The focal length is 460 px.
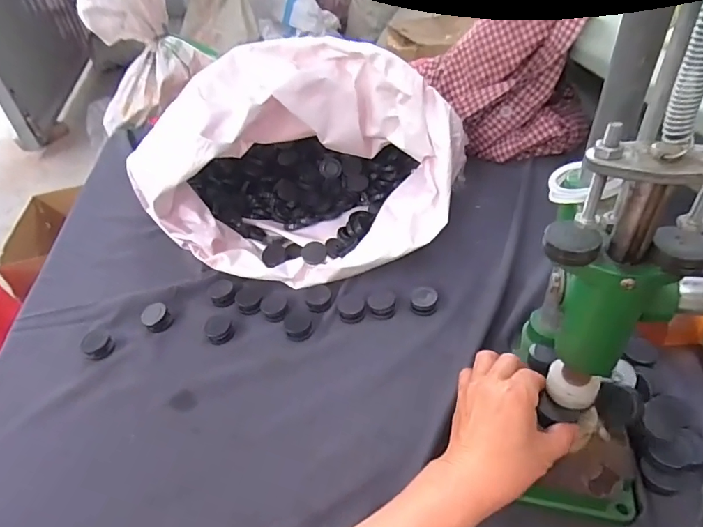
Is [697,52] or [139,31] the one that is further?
[139,31]

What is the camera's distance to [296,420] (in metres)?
0.473

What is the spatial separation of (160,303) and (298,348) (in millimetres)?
191

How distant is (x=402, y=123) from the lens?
589mm

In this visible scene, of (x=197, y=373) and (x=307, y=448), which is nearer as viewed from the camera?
(x=307, y=448)

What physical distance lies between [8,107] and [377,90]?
219.8 centimetres

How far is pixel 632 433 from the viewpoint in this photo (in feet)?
1.322

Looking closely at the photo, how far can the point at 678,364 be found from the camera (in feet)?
1.578

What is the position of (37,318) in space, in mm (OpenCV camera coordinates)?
(-412, 73, 605)

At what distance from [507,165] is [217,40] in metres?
2.003

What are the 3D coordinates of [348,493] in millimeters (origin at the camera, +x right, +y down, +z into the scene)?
(-3, 208, 416)

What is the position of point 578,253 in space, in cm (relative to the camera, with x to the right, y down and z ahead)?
(14.2, -0.6, 28.8)

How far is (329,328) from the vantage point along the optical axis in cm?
56.3

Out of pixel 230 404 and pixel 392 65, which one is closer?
pixel 230 404

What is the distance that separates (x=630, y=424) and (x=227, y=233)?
0.519m

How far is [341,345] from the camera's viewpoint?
0.544 m

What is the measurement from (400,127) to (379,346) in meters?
0.284

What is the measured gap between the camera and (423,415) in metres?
0.462

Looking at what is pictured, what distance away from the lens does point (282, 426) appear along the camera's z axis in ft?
1.539

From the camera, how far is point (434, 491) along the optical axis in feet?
1.076

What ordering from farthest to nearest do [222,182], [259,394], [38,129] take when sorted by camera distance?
[38,129] → [222,182] → [259,394]

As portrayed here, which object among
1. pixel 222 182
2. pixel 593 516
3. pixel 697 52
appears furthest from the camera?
pixel 222 182

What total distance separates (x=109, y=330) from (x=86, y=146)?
2.167 m
